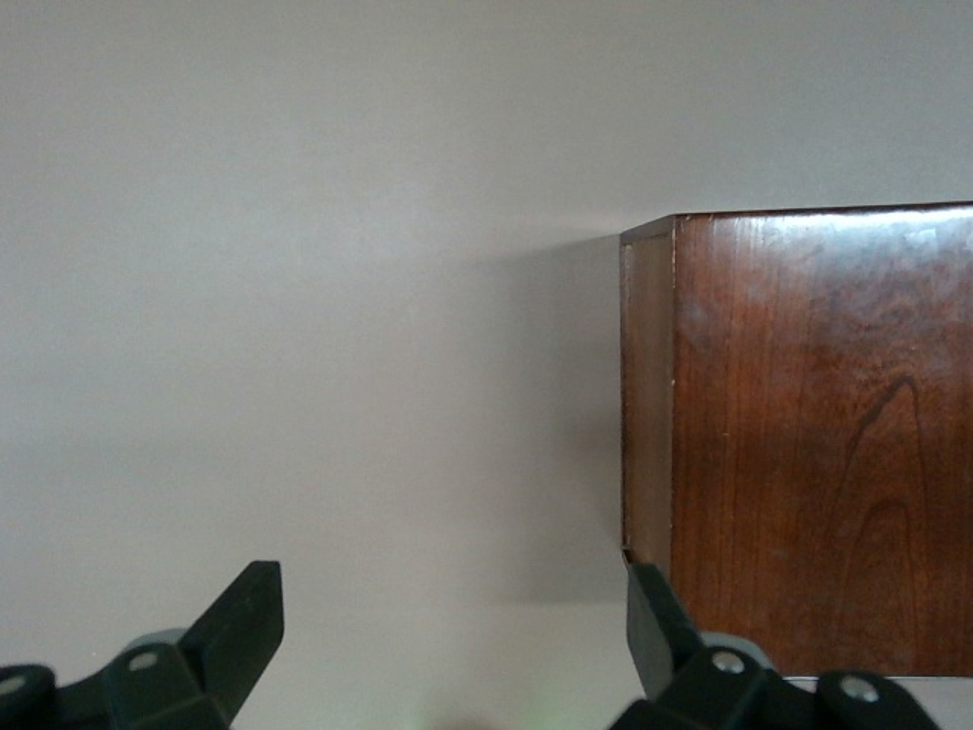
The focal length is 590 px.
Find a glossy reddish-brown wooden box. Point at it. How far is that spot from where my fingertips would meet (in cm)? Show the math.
Where the fingertips would meet: pixel (454, 594), depth ≈ 16.4 cm
Glossy reddish-brown wooden box: pixel (823, 441), depth ≈ 40.8 cm
Ahead = object depth - fingertip depth = 40.8 - 16.4 = 24.4 cm
Right of the fingertips ≈ 24.2 cm
Down from the fingertips ≈ -1.3 cm
Distance = √(ahead² + right² + down²) = √(24.4² + 24.2² + (-1.3)²) = 34.4 cm
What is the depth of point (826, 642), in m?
0.432
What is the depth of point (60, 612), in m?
0.696
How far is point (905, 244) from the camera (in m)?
0.385
